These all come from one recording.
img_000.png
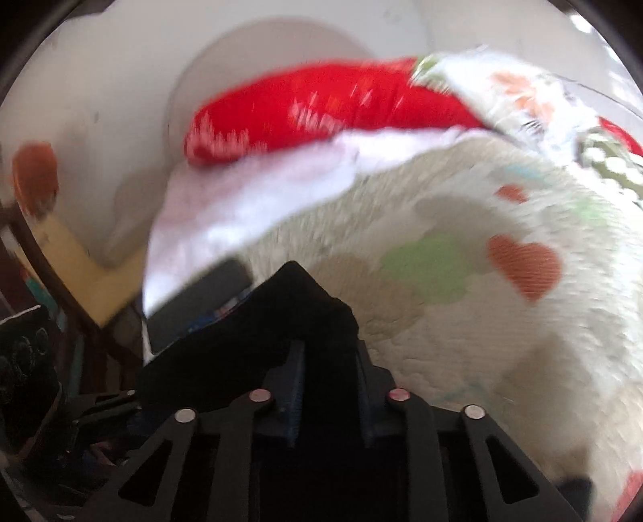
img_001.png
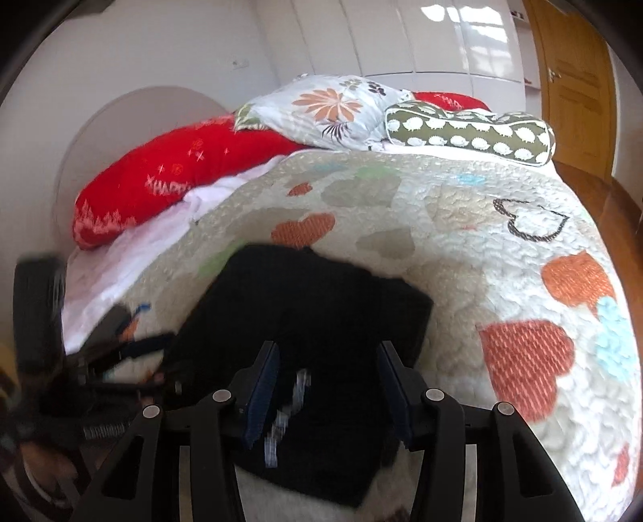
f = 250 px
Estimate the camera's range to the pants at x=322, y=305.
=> Approximately 17.0 cm
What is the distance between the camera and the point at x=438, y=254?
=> Approximately 23.8 cm
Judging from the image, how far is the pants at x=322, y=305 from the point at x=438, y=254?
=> Approximately 14.7 cm
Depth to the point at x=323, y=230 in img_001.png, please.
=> Approximately 32.3 cm
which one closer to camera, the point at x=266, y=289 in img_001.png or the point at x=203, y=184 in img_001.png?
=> The point at x=266, y=289 in img_001.png
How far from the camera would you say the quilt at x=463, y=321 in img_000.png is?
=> Approximately 17.5 cm
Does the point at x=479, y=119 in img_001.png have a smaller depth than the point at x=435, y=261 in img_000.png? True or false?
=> False
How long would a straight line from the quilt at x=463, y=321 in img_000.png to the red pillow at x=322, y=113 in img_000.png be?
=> Approximately 57.5 cm
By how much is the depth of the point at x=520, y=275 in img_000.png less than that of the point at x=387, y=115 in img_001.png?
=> 28.9 cm
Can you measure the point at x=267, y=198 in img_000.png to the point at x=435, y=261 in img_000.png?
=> Approximately 32.7 cm
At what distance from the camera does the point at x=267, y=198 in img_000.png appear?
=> Approximately 43.3 cm
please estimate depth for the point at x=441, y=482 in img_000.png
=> Approximately 4.0 cm
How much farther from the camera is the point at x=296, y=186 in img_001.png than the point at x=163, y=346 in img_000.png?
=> 19.1 cm
